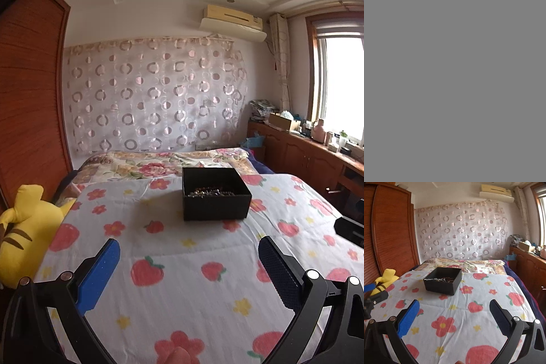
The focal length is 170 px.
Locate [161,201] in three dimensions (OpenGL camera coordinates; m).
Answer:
(-0.045, -0.044, -0.382)

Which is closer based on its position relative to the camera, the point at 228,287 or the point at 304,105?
the point at 228,287

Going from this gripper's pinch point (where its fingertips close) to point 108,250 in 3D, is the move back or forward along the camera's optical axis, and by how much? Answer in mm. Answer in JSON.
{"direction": "back", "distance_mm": 37}

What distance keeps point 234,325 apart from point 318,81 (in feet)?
7.699

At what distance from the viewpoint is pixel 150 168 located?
1.218m

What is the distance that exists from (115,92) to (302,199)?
208.9cm

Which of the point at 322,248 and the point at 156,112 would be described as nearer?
the point at 322,248

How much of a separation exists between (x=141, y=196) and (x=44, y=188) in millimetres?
808

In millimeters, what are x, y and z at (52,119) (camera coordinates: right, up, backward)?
(-864, 428, -849)

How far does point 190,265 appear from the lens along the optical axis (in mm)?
232

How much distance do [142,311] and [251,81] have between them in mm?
2545

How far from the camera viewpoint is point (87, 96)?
167.9 cm

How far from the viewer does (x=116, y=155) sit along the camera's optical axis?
1.337m

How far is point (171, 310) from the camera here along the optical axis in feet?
0.551

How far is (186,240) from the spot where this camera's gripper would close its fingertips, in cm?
16.0

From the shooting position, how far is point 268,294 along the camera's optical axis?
176 millimetres

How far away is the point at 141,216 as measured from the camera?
33.5 centimetres

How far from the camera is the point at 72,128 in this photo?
1.810m

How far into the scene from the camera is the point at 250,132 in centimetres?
216.3

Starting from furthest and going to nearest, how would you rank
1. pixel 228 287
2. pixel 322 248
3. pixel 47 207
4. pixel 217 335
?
pixel 47 207 > pixel 322 248 > pixel 228 287 > pixel 217 335

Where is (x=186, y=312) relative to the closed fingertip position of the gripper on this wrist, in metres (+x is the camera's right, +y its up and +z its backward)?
(-0.002, -0.117, -0.036)

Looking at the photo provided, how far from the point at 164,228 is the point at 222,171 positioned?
7.80 inches

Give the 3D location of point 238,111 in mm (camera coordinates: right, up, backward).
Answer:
(749, 961, -2087)

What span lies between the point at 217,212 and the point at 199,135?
2.002 meters

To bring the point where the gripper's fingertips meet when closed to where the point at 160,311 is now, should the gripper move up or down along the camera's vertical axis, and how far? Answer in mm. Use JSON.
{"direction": "down", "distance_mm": 116}

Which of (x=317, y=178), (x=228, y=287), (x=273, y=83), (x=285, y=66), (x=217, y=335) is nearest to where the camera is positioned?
(x=217, y=335)

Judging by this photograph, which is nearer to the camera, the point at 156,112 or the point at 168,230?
the point at 168,230
